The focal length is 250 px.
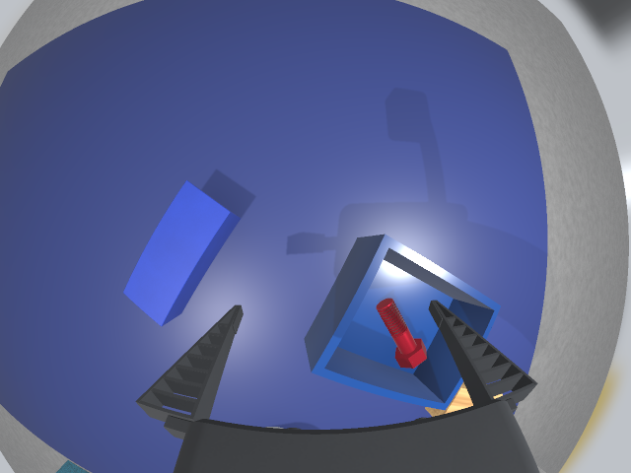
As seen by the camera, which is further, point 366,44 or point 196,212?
point 366,44

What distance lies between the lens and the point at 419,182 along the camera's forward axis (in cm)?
26.5

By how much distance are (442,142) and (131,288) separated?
0.38 m

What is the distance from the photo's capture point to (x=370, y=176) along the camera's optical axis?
258 mm

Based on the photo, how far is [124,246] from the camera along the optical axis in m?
0.22

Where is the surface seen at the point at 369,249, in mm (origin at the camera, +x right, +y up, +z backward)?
(43, -11, -197)

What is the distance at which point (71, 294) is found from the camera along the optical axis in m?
0.21

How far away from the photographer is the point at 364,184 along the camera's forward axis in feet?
0.84

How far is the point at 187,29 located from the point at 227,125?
0.20 meters

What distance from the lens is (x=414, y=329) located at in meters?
0.25

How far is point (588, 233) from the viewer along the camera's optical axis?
113.5 cm

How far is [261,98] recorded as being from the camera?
9.75 inches

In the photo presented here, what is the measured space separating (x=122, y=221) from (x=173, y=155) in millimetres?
96

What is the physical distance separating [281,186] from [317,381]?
0.705 feet

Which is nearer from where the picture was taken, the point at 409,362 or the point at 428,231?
the point at 409,362

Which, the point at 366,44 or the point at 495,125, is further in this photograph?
the point at 495,125

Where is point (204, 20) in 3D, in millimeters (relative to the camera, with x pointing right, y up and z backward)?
(-165, 322, -242)
